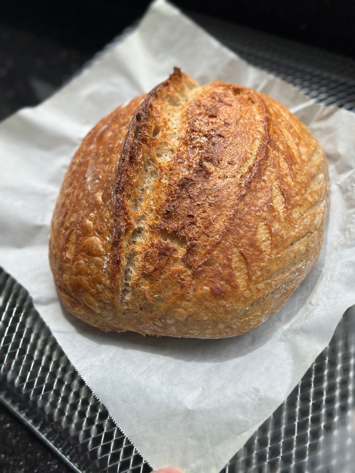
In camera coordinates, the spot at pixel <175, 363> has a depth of 46.9 cm.
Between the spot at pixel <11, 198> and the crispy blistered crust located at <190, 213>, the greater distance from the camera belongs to the spot at pixel <11, 198>.
